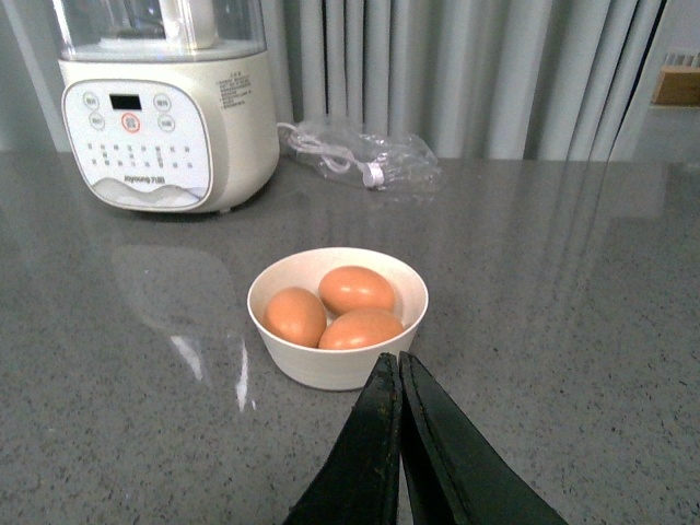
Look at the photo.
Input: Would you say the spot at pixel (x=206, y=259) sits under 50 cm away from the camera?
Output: yes
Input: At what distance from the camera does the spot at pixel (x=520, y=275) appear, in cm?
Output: 39.8 cm
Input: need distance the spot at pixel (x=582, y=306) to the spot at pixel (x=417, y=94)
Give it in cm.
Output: 43.6 cm
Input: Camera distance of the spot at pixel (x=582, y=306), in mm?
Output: 357 mm
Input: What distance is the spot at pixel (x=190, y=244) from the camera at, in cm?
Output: 44.5 cm
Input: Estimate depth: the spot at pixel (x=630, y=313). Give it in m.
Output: 0.348 m
